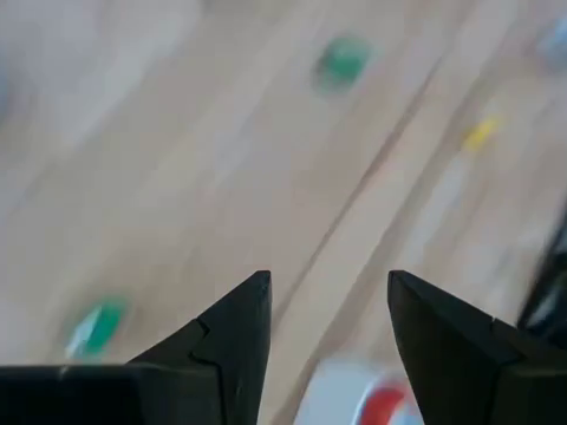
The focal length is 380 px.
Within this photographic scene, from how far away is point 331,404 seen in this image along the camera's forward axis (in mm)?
305

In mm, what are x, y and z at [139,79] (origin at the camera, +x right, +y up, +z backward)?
(-107, 99, -288)

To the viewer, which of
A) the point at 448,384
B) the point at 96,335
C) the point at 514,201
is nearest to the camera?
the point at 448,384

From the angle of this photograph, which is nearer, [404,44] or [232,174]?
[232,174]

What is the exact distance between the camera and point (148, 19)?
295 mm

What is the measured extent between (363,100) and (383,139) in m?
0.04

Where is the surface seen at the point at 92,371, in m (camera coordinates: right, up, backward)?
(-0.018, -0.015, -0.036)

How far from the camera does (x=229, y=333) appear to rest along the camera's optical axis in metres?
0.07

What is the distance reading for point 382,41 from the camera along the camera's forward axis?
374 mm

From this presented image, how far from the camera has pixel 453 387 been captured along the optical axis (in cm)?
7.1

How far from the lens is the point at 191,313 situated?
282 millimetres

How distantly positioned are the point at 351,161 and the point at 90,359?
25.5 centimetres

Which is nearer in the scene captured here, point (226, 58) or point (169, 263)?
point (169, 263)

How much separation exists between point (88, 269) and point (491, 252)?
1.241 ft

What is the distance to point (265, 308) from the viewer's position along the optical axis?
0.291ft

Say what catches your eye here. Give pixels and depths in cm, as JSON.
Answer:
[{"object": "white container", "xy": [352, 399], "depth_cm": 31.3}, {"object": "wooden table", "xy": [149, 177], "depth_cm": 28.2}]

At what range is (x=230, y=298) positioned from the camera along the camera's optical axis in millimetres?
85

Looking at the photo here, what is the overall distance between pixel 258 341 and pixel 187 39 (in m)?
0.28
